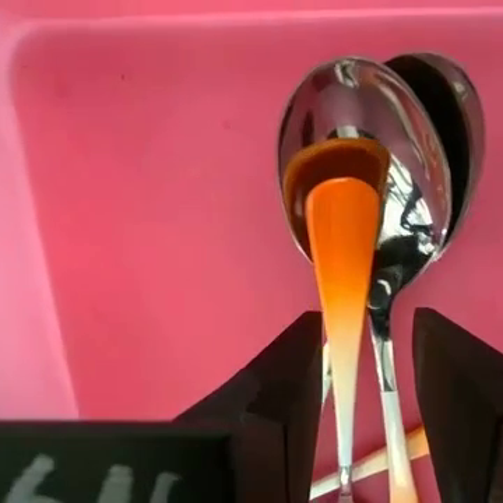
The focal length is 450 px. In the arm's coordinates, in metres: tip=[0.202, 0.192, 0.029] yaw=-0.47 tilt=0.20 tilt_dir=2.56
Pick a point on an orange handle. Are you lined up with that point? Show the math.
Orange handle: pixel (343, 266)
Going straight down, the gripper lands at: (362, 330)
Offset right in the picture ~ -0.003 m
Offset up in the picture ~ 0.020 m
Picture right, in the arm's axes = (cos(yaw), sin(yaw)) = (cos(-0.47), sin(-0.47)) = (0.892, -0.453)
Picture up, in the arm's axes = (-sin(yaw), cos(yaw)) = (0.453, 0.892)
Move = offset right * picture right + offset up * picture up = -0.003 * (0.892, -0.453) + 0.020 * (0.453, 0.892) = (0.006, 0.019) m
Target = tip + move = (0.202, 0.192) + (0.006, 0.019) = (0.208, 0.211) m
Length of the move = sqrt(0.006**2 + 0.019**2) = 0.01992 m
Lined up (within 0.02 m)? 0.01992 < 0.02, so yes
